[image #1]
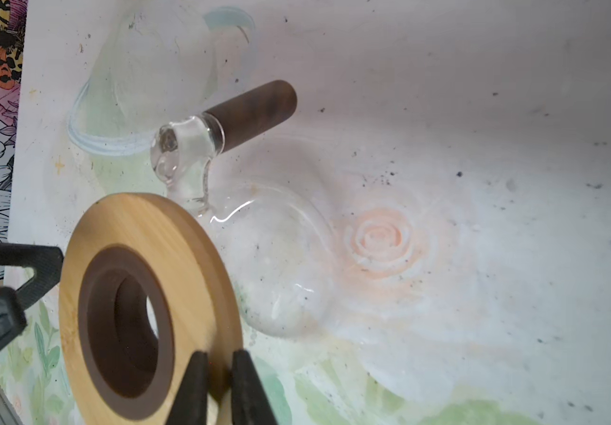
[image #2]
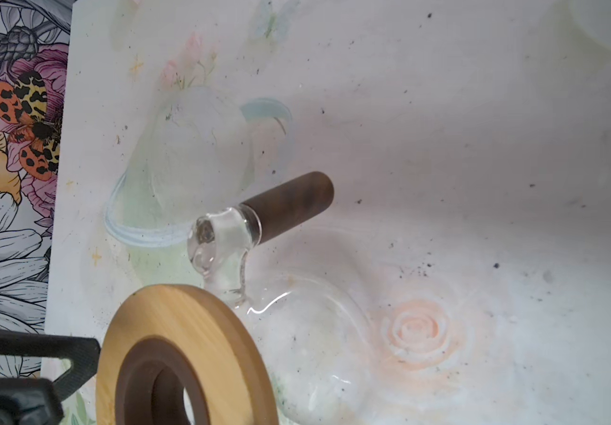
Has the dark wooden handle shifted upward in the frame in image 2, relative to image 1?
No.

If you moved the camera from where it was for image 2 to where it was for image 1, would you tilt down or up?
Down.

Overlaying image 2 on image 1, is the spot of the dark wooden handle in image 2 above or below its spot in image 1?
Below.

